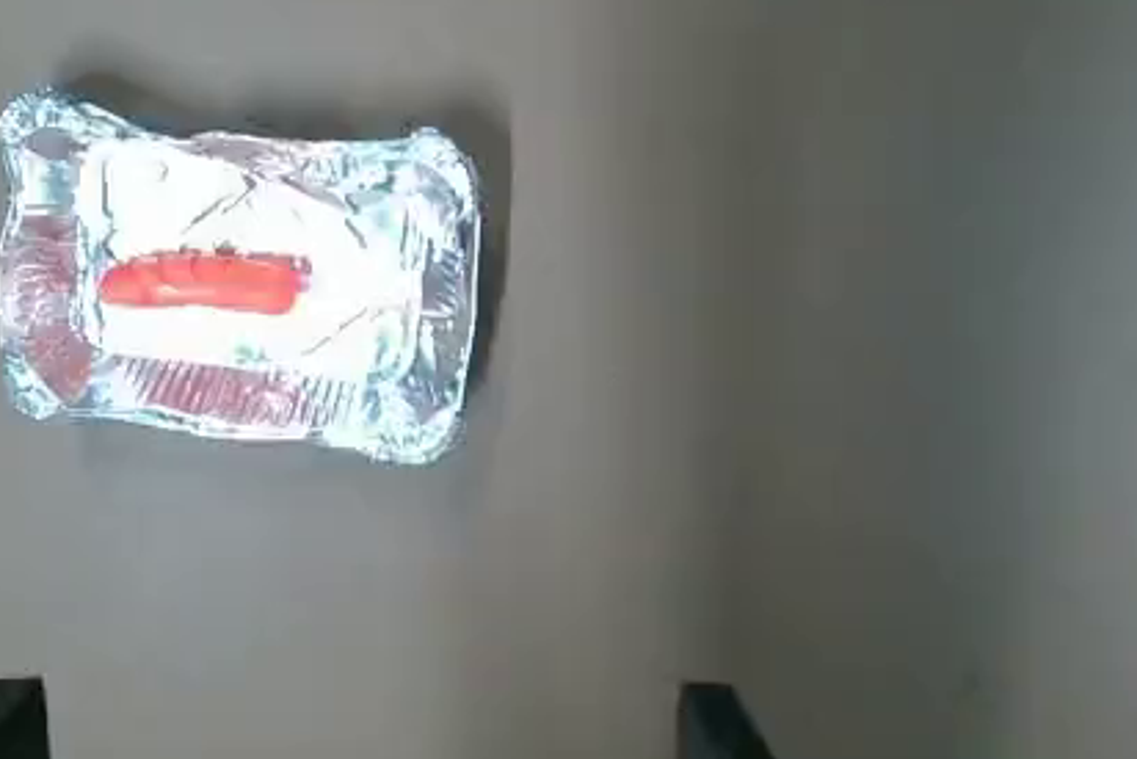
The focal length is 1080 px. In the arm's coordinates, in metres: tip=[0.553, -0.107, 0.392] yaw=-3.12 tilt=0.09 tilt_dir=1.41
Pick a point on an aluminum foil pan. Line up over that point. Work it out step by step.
Aluminum foil pan: at (241, 282)
Where the gripper would land: (435, 291)
Error right in the picture ≈ -0.096 m
Error up in the picture ≈ 0.003 m
Picture right, in the arm's axes = (cos(yaw), sin(yaw)) = (cos(-3.12), sin(-3.12)) = (-1.000, -0.022)
Picture up, in the arm's axes = (-sin(yaw), cos(yaw)) = (0.022, -1.000)
Move = error right · picture right + error up · picture up = -0.096 · (-1.000, -0.022) + 0.003 · (0.022, -1.000) = (0.096, -0.001) m
New position = tip + move = (0.553, -0.107) + (0.096, -0.001) = (0.649, -0.108) m
Distance to move = √(0.096² + (-0.001)²) = 0.096 m
Lined up before the move (within 0.02 m)? 0.096 ≥ 0.02, so no
